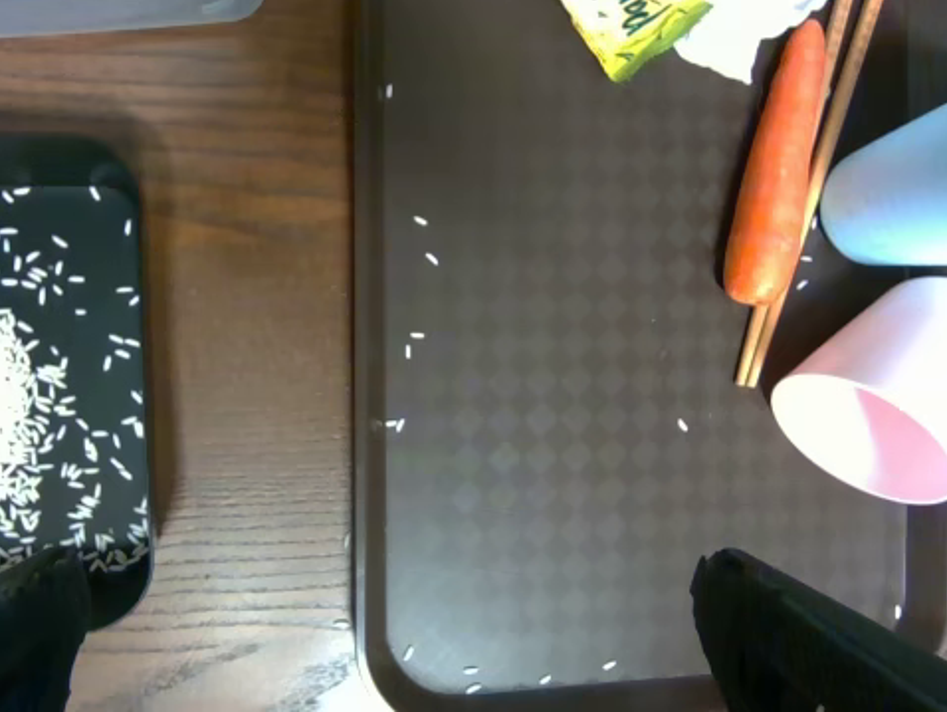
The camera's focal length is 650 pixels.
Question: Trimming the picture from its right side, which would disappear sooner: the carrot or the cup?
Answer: the cup

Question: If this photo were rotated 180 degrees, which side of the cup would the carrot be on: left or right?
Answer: right

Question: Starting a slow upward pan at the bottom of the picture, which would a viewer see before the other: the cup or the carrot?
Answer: the cup

